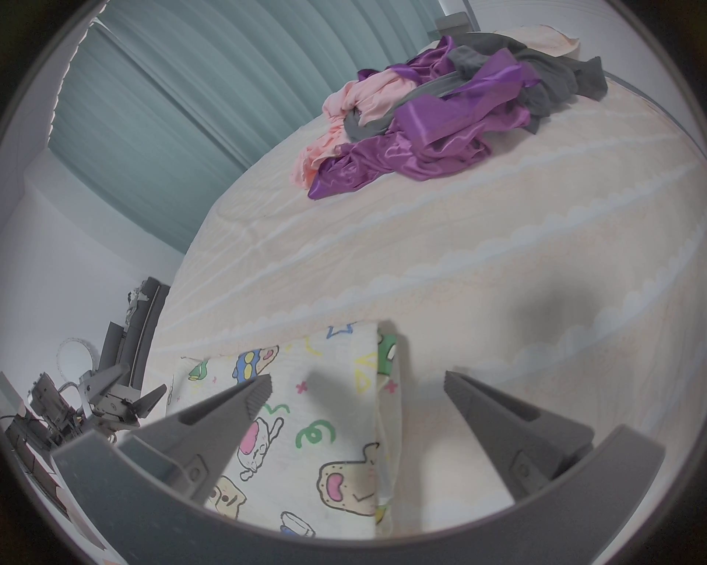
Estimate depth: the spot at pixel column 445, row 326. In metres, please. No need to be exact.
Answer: The depth is 0.11 metres.
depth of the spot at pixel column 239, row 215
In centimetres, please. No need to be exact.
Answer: 48 centimetres.
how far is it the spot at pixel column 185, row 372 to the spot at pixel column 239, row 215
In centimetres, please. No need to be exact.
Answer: Estimated: 44 centimetres.
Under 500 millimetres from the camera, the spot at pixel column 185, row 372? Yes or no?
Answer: Yes
